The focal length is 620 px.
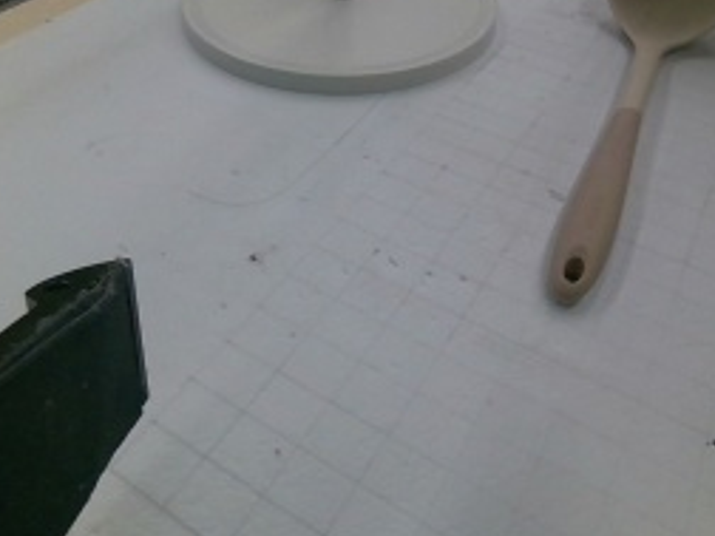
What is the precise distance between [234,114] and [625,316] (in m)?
0.23

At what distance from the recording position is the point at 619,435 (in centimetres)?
20.9

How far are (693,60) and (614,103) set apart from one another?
0.293 feet

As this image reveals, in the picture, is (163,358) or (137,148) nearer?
(163,358)

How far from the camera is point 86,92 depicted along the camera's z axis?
35.1cm

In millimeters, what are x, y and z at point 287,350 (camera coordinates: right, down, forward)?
(-26, 31, 231)

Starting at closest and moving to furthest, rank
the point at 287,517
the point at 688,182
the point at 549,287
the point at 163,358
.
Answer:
the point at 287,517 < the point at 163,358 < the point at 549,287 < the point at 688,182

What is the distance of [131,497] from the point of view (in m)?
0.19

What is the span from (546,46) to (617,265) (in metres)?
0.20

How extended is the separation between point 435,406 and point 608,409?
6.1 cm

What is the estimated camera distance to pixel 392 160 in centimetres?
31.3

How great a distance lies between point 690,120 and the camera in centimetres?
34.6

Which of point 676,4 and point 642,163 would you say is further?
point 676,4

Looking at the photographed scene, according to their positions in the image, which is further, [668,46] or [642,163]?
[668,46]

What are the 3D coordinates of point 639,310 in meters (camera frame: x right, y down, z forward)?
(0.115, 0.017, 0.248)

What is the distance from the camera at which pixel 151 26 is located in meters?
0.41

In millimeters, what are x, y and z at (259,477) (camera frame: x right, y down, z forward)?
(-31, 66, 196)

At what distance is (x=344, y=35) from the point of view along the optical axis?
37.6 centimetres

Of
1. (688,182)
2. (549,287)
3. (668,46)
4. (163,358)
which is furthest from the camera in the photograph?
(668,46)

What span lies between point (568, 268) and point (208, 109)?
0.696 feet

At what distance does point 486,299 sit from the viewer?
0.25m

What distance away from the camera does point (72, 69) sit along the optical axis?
36.8 cm

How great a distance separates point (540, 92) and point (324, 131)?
0.446 feet
